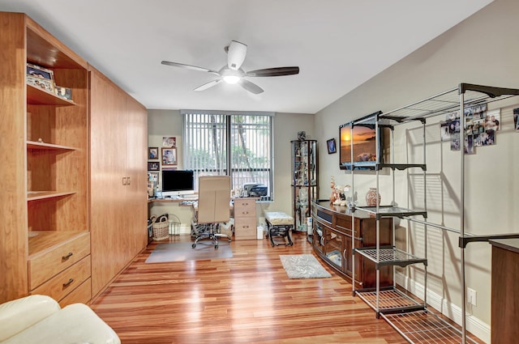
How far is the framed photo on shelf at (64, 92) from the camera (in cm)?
222.9
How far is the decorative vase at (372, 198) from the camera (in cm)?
297.5
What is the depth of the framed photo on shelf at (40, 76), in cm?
198.6
